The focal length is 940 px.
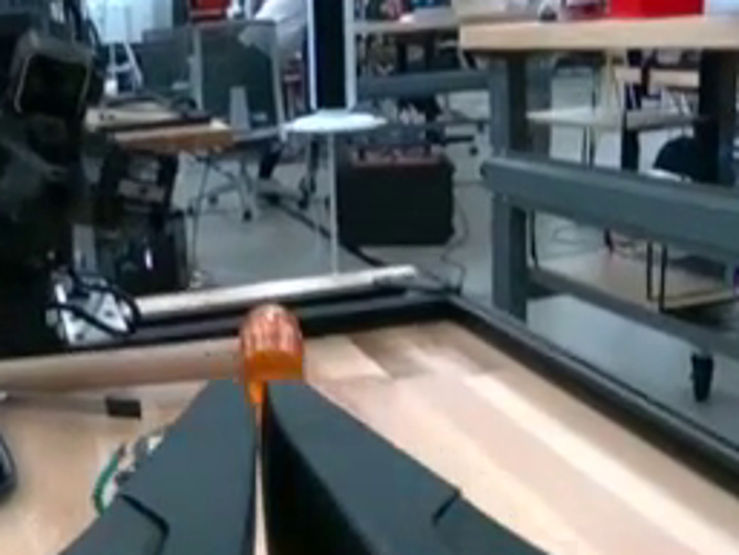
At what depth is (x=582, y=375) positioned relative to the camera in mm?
678

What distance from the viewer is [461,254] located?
4.252 m

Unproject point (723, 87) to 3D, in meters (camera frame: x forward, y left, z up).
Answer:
(2.307, -0.769, 0.427)

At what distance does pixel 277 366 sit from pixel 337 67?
10.446 feet

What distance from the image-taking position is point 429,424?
637 mm

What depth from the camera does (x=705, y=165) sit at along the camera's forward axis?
87.25 inches

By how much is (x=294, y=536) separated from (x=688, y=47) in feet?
5.441

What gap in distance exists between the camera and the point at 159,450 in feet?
0.265

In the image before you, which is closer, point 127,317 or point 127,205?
point 127,205

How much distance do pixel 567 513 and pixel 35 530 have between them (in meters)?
0.286

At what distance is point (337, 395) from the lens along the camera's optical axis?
68.1 centimetres

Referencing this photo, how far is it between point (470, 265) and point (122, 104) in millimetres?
1746

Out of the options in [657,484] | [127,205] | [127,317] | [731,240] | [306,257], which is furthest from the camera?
[306,257]

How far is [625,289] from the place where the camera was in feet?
7.024

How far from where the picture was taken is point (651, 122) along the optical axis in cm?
209.5

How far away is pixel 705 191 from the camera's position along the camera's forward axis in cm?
177.1

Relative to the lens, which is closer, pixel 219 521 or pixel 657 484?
pixel 219 521

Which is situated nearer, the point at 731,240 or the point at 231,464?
the point at 231,464

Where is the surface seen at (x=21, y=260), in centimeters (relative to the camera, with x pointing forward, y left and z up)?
(69.3, 27.1, 1.3)

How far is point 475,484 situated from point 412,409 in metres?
0.112

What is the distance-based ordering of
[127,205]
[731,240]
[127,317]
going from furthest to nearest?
[731,240] → [127,317] → [127,205]

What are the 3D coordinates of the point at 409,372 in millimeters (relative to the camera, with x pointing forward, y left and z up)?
(724, -26, -71)

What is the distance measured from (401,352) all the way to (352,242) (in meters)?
3.639
